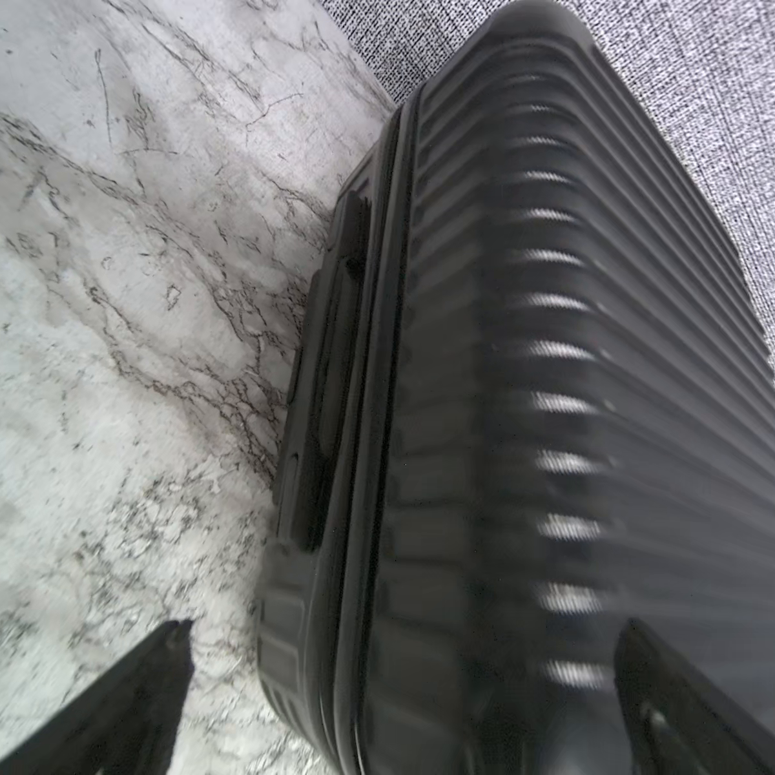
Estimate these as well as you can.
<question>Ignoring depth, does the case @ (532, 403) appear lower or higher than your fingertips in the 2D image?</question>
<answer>higher</answer>
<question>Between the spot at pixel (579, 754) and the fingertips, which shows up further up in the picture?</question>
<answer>the fingertips</answer>
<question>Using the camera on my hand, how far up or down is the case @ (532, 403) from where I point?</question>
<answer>up by 2.7 cm</answer>
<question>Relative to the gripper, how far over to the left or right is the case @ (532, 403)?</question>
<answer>right by 4.2 cm</answer>
